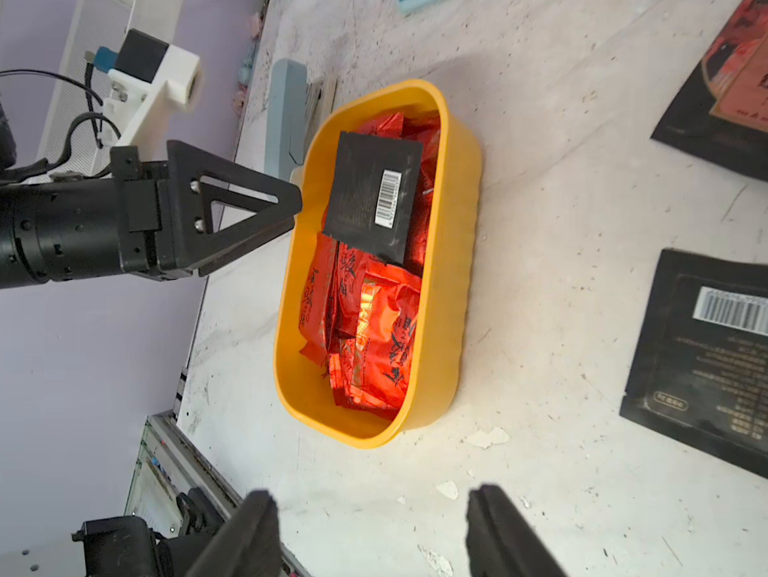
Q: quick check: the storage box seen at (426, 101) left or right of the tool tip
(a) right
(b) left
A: (a)
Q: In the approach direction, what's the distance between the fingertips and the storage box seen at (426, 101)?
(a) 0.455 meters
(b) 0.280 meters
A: (b)
